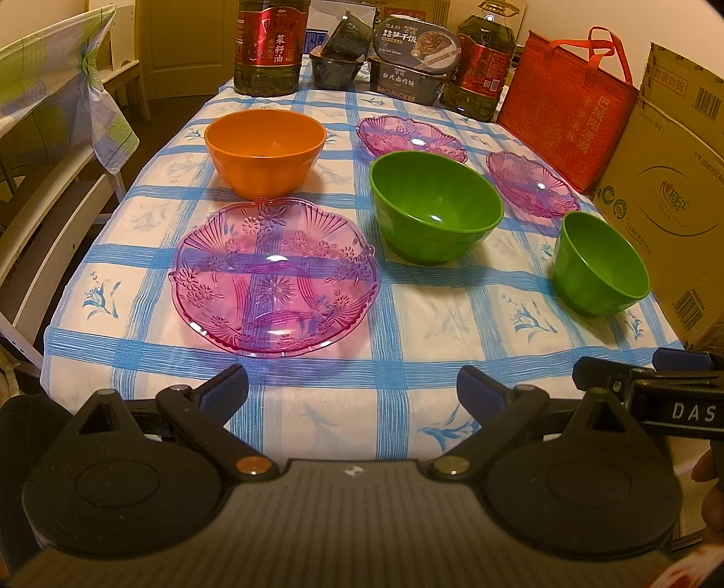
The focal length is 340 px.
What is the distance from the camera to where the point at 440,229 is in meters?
0.286

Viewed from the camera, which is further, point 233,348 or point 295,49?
point 295,49

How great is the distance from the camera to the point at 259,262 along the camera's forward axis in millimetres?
330

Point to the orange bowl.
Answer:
(266, 152)

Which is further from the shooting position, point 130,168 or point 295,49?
point 130,168

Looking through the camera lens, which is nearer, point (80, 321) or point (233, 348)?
point (233, 348)

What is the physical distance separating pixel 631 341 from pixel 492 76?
669mm

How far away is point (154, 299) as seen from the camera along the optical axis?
279 mm

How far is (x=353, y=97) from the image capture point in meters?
0.684

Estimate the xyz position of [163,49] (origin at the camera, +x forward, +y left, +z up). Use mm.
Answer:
(1468, 1186, 1476)

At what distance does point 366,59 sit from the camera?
689mm

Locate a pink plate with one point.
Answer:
[275,278]

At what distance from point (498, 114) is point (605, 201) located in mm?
412

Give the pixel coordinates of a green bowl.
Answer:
(435, 206)

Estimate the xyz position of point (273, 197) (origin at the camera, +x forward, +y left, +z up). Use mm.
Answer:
(387, 95, 106)

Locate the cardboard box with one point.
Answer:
[665, 217]

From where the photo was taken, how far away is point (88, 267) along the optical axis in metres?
0.284

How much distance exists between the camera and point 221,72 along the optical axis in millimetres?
1656

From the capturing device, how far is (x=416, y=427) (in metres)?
0.245

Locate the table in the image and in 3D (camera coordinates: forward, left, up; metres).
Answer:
[407,416], at (0.249, -0.043, -0.103)

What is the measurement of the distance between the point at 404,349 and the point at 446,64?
2.272ft

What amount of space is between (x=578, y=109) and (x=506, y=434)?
2.482ft
